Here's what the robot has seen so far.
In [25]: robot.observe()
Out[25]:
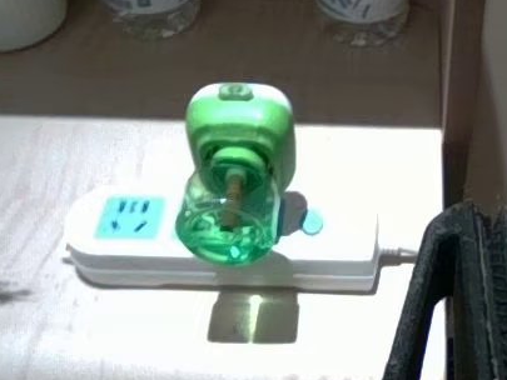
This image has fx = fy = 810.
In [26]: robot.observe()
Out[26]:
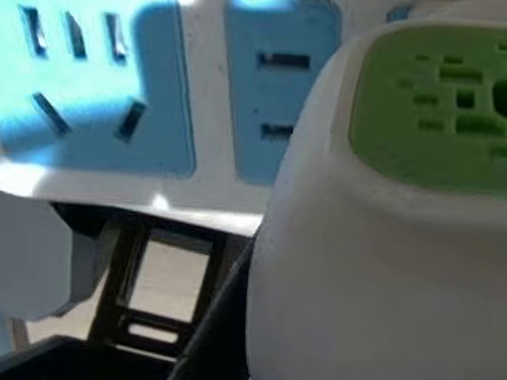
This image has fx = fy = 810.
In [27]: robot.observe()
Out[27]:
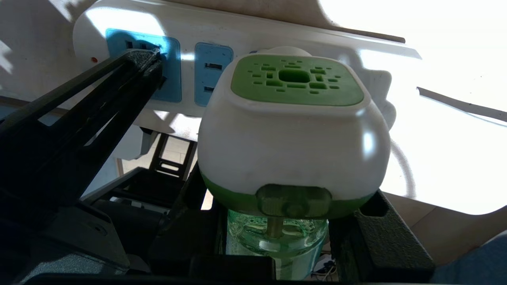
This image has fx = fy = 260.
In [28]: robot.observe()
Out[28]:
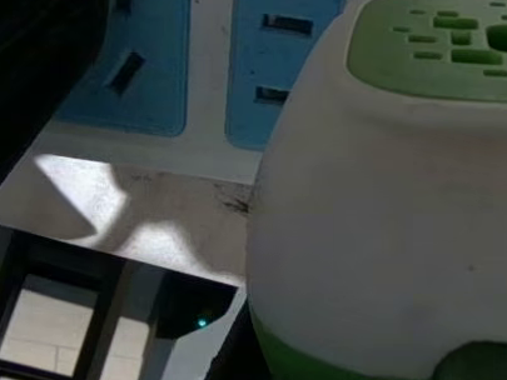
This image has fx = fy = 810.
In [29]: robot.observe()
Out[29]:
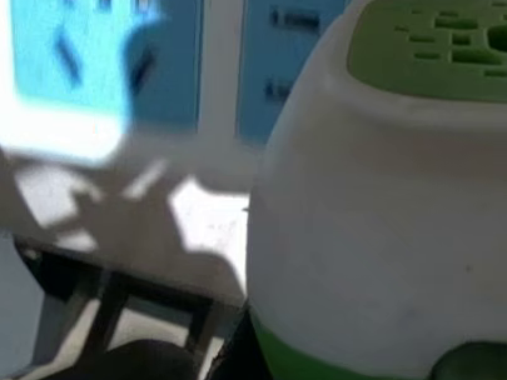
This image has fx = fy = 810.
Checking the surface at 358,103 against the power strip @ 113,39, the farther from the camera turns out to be the power strip @ 113,39.
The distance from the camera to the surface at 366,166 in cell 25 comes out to 49 cm.
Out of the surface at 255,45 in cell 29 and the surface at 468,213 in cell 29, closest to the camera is the surface at 468,213 in cell 29.
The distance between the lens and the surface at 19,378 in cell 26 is 68 cm.
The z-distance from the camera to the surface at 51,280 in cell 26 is 106 cm.
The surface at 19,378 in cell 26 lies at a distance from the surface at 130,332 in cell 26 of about 18 cm.
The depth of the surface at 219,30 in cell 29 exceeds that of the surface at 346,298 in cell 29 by 12 cm.
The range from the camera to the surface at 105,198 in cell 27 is 48 cm.
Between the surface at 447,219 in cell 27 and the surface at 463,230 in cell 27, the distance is 9 cm.
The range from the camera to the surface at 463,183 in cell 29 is 6 cm.
